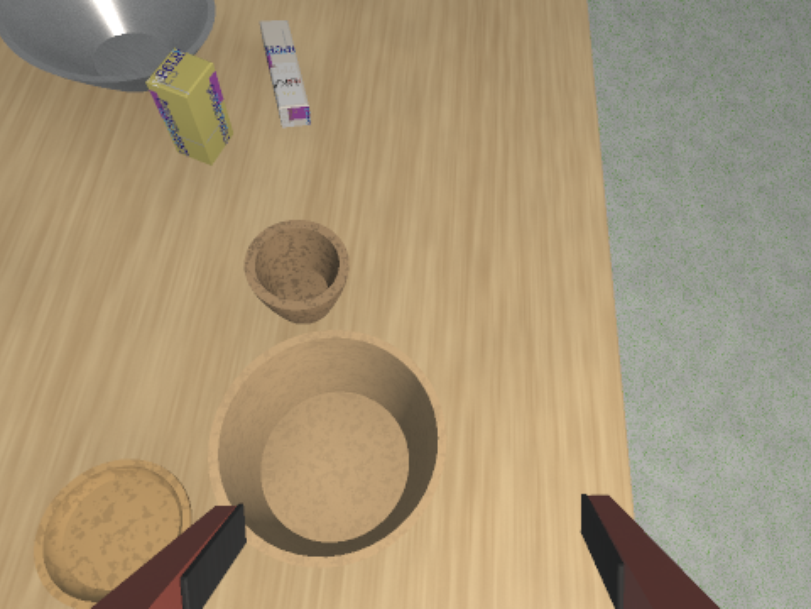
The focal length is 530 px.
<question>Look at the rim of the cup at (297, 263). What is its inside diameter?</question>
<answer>3.7 centimeters.</answer>
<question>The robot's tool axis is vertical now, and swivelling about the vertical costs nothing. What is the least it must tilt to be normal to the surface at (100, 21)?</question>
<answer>50 deg.</answer>
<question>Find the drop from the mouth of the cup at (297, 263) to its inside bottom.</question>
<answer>3.1 centimeters.</answer>
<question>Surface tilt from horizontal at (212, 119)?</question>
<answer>90 deg.</answer>
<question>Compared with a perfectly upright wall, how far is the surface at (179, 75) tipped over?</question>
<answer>90 deg.</answer>
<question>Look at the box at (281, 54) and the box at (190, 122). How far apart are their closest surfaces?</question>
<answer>2.7 centimeters.</answer>
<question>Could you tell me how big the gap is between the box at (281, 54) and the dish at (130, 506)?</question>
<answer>19.3 centimeters.</answer>
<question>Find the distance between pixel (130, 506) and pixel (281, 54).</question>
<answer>25.1 centimeters.</answer>
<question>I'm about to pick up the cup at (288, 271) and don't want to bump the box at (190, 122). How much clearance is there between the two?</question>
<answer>7.2 centimeters.</answer>
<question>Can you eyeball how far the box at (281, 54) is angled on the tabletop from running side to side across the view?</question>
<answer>75 deg.</answer>
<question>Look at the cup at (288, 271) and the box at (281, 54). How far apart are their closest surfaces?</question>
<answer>8.9 centimeters.</answer>
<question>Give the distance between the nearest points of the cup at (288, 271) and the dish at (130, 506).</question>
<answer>7.9 centimeters.</answer>
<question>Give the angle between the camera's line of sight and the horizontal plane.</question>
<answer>67 deg.</answer>
